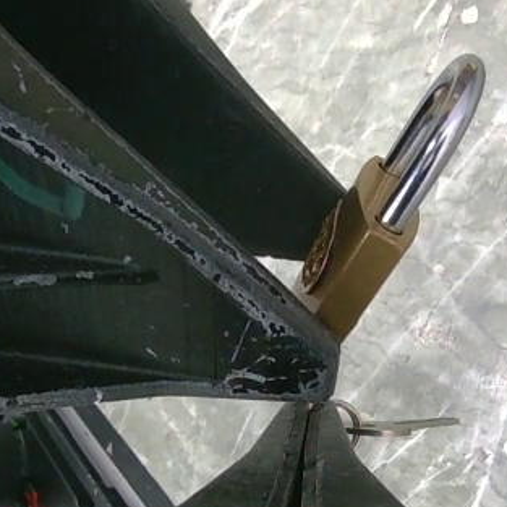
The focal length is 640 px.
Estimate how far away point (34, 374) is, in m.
0.103
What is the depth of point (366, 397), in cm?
24.0
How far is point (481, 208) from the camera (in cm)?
20.5
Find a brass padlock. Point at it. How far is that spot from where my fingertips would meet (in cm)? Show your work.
Where the fingertips would meet: at (311, 412), depth ≈ 14.9 cm
Brass padlock: at (366, 235), depth ≈ 9.9 cm
Ahead = object depth - fingertip depth = 9.9 - 14.9 = -5.0 cm
Right of the fingertips ≈ 1.0 cm
Down from the fingertips ≈ -3.4 cm
Total distance = √(ahead² + right² + down²) = √((-5.0)² + 1.0² + (-3.4)²) = 6.1 cm
